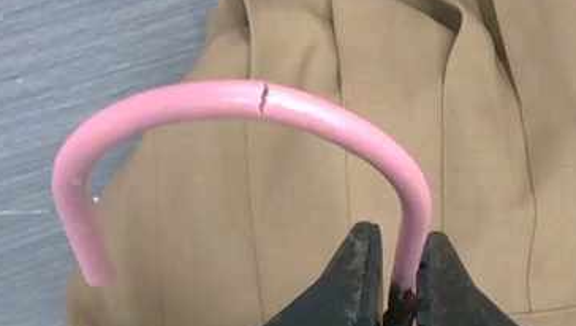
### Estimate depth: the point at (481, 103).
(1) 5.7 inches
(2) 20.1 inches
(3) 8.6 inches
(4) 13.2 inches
(4)

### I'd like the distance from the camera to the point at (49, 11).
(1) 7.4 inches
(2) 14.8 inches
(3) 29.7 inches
(2)

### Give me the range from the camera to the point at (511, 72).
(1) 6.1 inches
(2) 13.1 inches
(2)

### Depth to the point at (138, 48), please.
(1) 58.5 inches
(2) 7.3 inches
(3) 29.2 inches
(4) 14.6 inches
(4)

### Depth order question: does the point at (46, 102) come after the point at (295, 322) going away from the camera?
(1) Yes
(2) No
(1)

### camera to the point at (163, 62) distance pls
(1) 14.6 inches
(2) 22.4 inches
(1)

